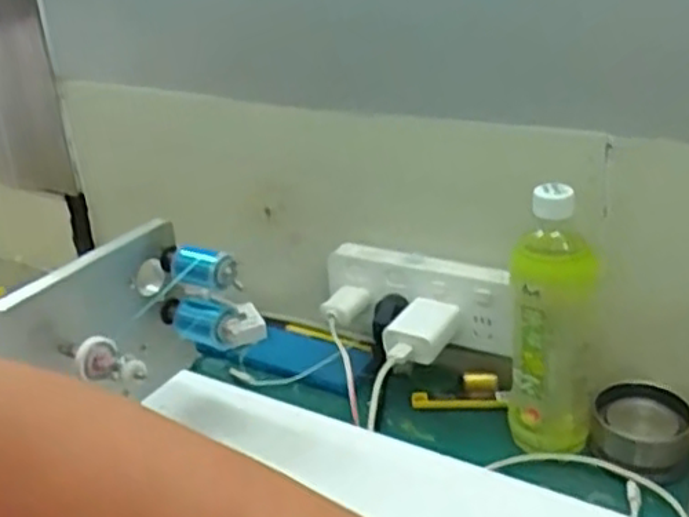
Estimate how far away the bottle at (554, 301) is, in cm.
61.9
